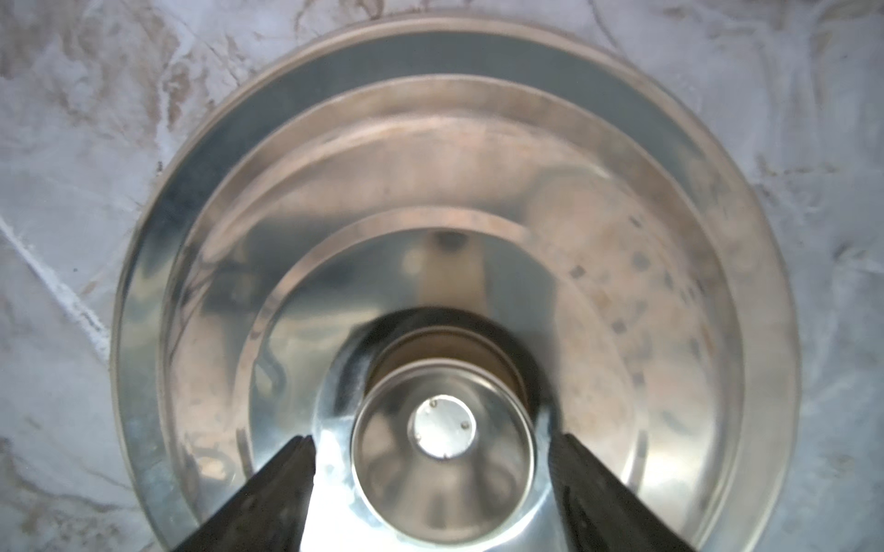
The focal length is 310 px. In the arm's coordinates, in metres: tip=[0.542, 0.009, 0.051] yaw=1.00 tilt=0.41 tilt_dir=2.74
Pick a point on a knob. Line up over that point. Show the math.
Knob: at (444, 455)
Where the gripper would land: (439, 432)
Gap right in the image: about 0.002 m
Gap up in the image: about -0.008 m
Image right, in the arm's axes = (cos(yaw), sin(yaw)) = (cos(1.00), sin(1.00)) = (0.540, 0.841)
Image up, in the arm's axes = (-sin(yaw), cos(yaw)) = (-0.841, 0.540)
Move = gap right * image right + gap up * image up = 0.002 * (0.540, 0.841) + (-0.008) * (-0.841, 0.540) = (0.008, -0.003) m
New position = tip + move = (0.542, 0.009) + (0.008, -0.003) = (0.550, 0.006) m
Length of the move = sqrt(0.008^2 + (-0.003)^2) = 0.009 m
Lined up already (within 0.02 m)? 0.009 < 0.02, so yes
